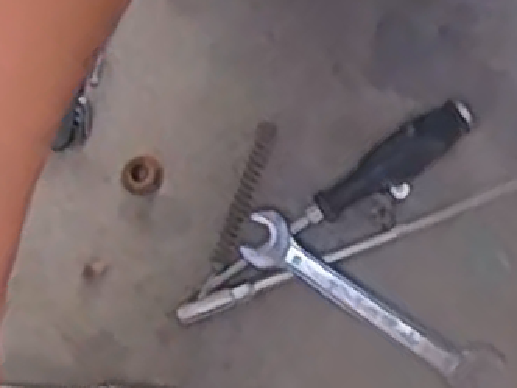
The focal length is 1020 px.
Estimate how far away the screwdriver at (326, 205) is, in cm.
66.5
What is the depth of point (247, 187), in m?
0.68
